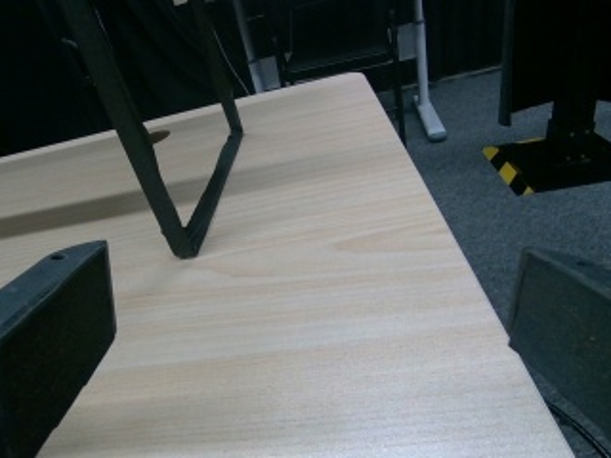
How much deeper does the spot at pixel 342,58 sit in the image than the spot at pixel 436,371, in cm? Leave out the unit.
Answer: 136
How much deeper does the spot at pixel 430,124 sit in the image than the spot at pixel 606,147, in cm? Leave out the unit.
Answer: 40
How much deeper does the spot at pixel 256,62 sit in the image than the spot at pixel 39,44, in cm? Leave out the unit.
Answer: 44
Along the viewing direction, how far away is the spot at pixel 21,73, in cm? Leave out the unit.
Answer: 149
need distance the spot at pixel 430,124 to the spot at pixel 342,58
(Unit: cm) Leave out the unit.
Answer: 48
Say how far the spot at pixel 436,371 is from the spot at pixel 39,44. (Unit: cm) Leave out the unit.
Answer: 181
